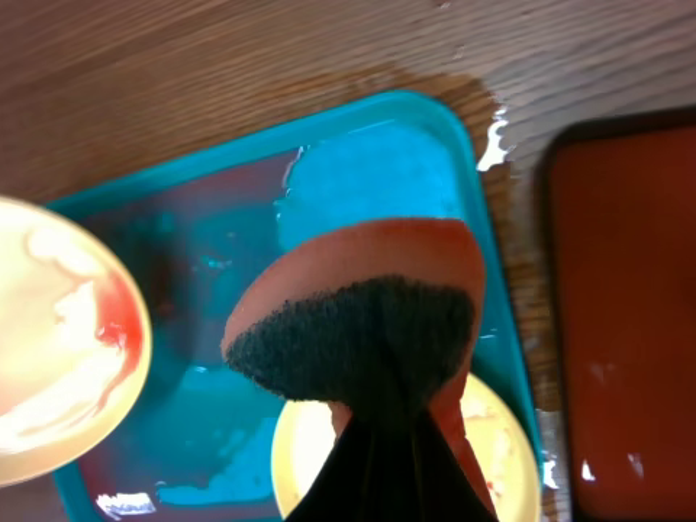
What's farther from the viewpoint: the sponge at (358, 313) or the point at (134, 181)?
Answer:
the point at (134, 181)
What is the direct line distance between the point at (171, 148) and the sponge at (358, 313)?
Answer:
320 mm
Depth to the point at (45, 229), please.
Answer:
301 mm
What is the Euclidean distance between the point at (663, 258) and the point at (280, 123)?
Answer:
262 mm
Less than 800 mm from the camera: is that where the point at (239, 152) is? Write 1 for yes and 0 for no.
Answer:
1
